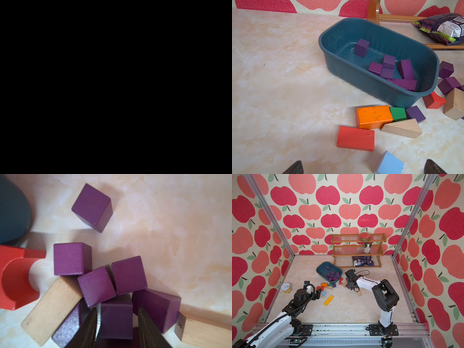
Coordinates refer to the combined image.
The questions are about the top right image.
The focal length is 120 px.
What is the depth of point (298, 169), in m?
0.089
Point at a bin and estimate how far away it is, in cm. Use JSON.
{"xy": [359, 78], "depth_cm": 23.1}
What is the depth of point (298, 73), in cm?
26.7
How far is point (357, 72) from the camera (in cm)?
22.2
